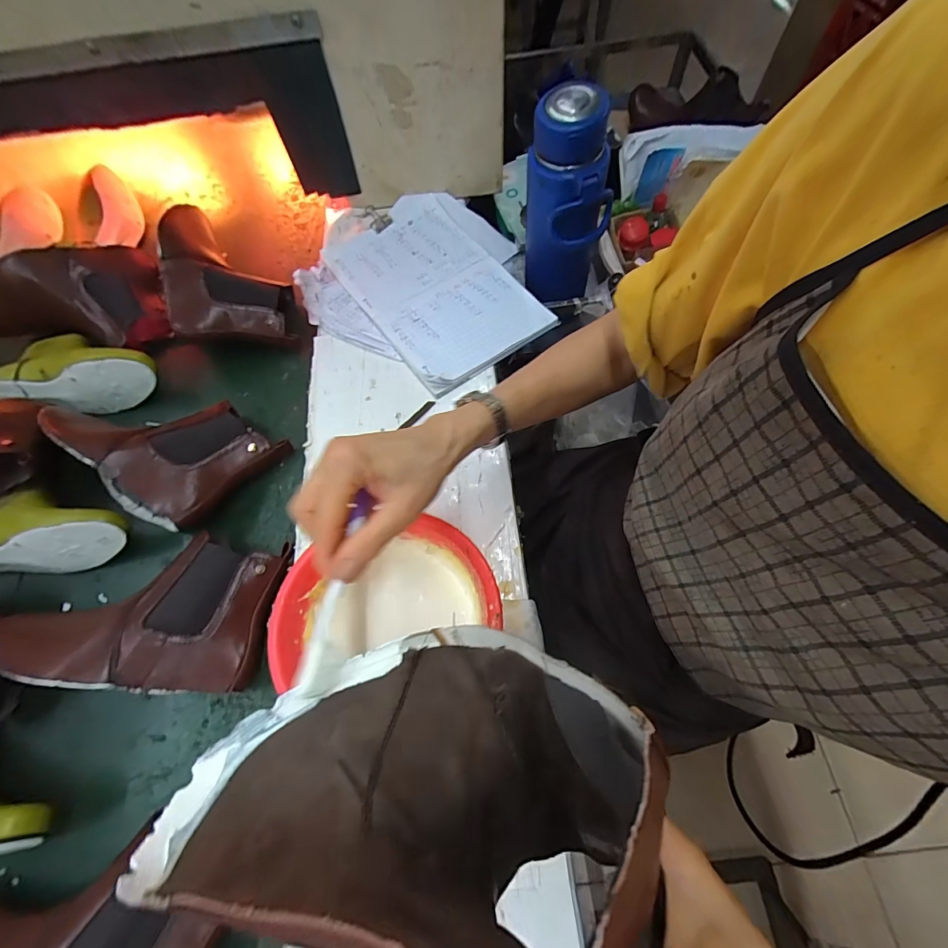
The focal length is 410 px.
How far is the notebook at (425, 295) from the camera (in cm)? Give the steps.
Endpoints: (396, 202), (515, 350)
Real span ≈ 27.1 cm
Apparent span = √((515 − 396)² + (350 − 202)²) = 190 px
Depth = focal length × real span ÷ apparent span = 410 × 27.1 ÷ 190 = 58.5 cm
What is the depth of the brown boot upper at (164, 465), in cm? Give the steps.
Endpoints: (58, 447), (287, 440)
Real span ≈ 27.3 cm
Apparent span = √((287 − 58)² + (447 − 440)²) = 229 px
Depth = focal length × real span ÷ apparent span = 410 × 27.3 ÷ 229 = 48.9 cm
